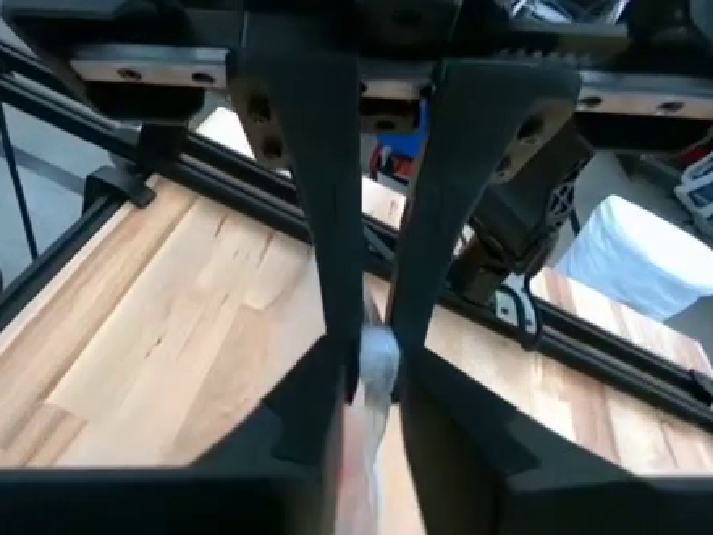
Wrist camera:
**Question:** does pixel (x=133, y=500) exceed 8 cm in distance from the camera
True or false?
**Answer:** false

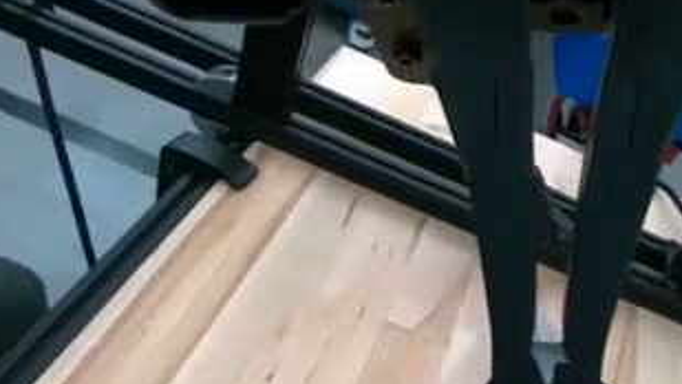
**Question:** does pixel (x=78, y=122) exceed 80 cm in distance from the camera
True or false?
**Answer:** true

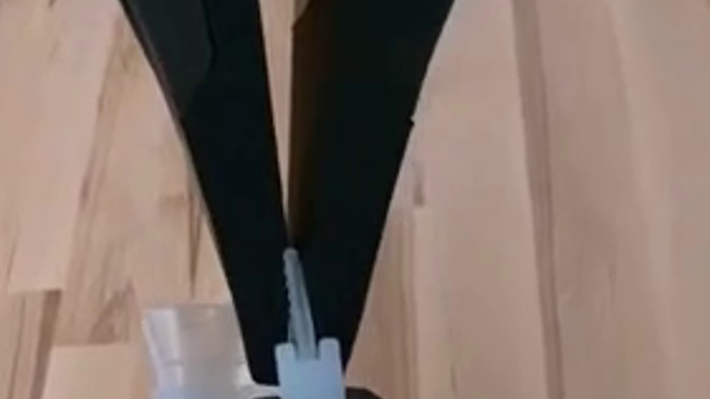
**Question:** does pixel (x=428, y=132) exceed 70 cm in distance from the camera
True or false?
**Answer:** false

